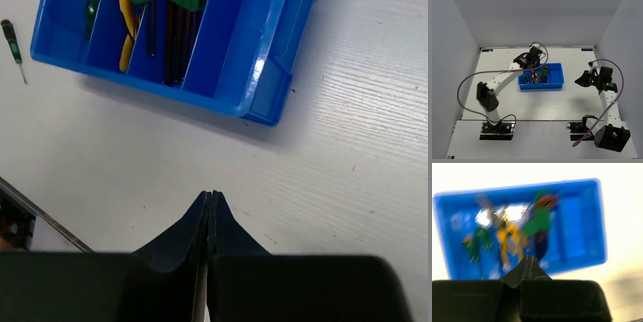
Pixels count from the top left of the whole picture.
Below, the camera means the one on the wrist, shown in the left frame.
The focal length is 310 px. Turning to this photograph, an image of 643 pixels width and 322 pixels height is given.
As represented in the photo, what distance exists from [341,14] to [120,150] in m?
0.323

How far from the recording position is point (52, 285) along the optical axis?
3.2 centimetres

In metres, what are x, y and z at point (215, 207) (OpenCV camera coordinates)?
(0.001, 0.018, 0.122)

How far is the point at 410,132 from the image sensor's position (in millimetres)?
262

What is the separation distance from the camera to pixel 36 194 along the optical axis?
0.557 m

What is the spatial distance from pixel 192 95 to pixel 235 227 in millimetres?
203

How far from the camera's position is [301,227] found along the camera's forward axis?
1.011 feet

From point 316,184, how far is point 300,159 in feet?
0.096

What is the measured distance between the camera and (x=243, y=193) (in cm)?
34.4

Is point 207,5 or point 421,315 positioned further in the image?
point 207,5

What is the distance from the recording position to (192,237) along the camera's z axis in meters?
0.090

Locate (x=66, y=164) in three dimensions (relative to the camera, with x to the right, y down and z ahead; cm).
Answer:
(-23.9, 0.6, 51.4)

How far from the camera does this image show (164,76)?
1.287 feet

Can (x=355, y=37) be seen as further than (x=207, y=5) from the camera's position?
No

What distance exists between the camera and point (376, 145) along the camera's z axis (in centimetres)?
27.6

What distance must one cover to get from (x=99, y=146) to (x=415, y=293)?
0.427 meters

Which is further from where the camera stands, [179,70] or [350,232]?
[179,70]
